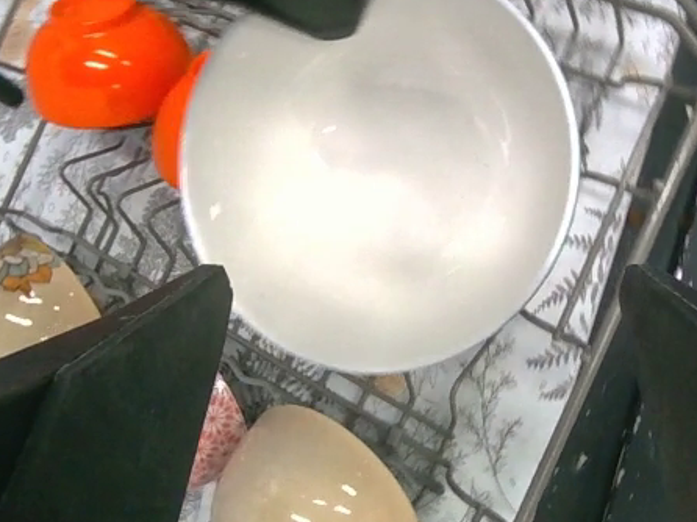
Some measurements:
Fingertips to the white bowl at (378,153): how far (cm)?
9.5 cm

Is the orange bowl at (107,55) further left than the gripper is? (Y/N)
Y

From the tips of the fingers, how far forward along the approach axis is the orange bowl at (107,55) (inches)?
9.7 in

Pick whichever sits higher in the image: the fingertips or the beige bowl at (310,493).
the fingertips

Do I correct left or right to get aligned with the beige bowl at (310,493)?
left

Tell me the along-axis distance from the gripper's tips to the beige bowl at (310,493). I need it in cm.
1.2 cm

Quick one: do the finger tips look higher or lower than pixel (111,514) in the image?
higher

